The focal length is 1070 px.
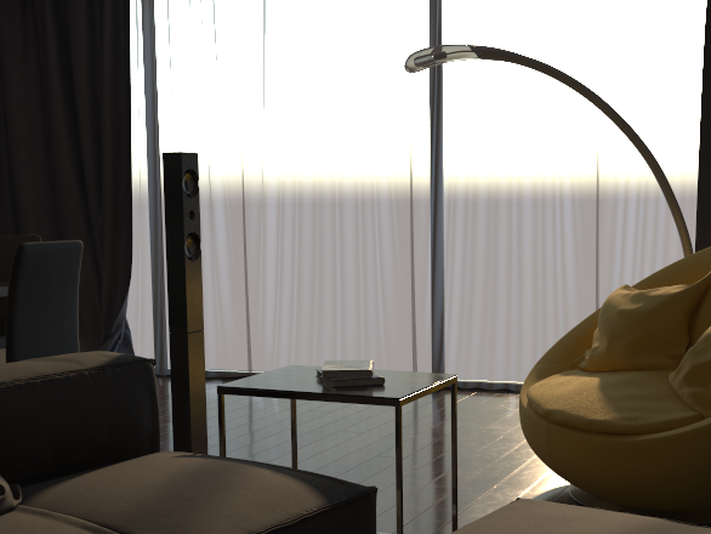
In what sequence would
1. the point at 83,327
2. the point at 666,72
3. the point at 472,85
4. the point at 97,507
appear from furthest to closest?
1. the point at 83,327
2. the point at 472,85
3. the point at 666,72
4. the point at 97,507

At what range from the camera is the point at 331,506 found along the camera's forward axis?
2.53 meters

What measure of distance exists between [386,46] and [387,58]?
0.07 m

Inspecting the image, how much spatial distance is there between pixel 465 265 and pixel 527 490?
2415 millimetres

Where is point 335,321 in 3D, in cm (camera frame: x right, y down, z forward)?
(-12, 33, 659)

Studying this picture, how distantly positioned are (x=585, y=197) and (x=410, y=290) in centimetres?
117

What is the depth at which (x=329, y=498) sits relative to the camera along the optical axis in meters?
2.57

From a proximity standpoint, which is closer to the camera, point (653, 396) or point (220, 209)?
point (653, 396)

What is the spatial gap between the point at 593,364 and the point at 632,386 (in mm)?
435

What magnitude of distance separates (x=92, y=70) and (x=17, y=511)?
4922 millimetres

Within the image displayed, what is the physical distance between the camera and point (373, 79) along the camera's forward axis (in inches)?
249

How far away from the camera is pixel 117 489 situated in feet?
8.18

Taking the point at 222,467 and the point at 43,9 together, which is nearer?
the point at 222,467

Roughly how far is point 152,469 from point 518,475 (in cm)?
200

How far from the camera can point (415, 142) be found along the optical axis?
6.30 meters

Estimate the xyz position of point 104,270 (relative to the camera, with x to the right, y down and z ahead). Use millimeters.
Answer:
(-1584, 24, 6890)

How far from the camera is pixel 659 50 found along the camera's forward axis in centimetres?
582

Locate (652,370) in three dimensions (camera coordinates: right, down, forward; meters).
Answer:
(1.11, 0.39, 3.93)

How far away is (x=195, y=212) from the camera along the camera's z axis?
11.6ft

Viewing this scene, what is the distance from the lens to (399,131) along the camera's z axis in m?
6.36

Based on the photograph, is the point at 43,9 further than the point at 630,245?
Yes

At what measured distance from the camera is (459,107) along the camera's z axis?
6.20 m

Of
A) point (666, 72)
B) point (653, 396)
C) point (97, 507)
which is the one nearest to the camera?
point (97, 507)
